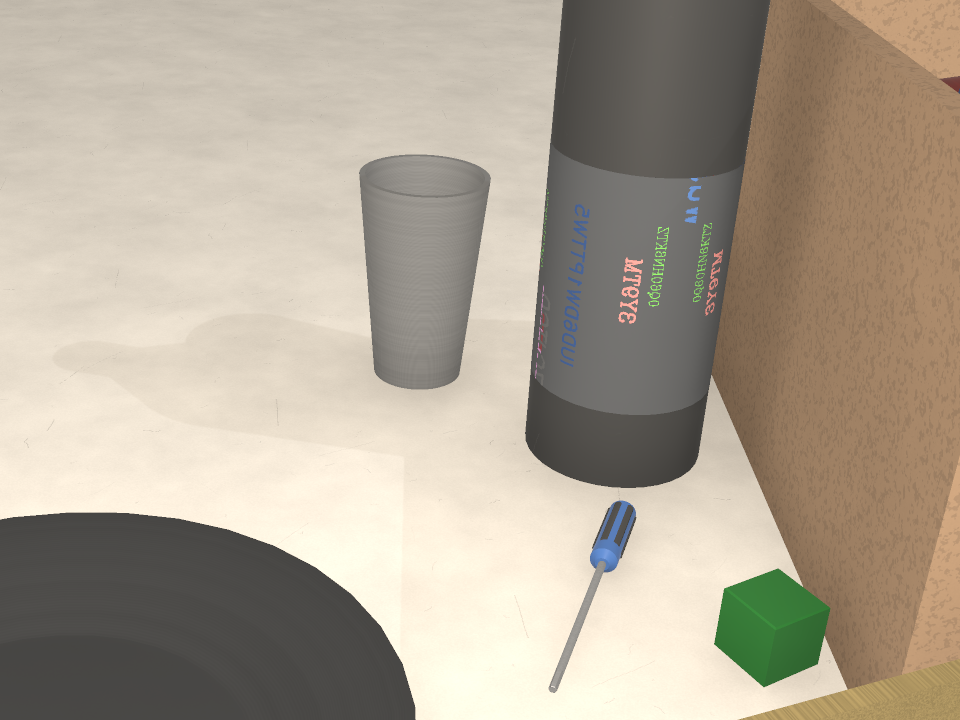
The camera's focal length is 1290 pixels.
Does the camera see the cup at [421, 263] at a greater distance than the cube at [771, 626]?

Yes

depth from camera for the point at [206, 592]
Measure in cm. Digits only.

50.5

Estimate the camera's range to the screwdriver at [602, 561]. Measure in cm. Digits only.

54.8

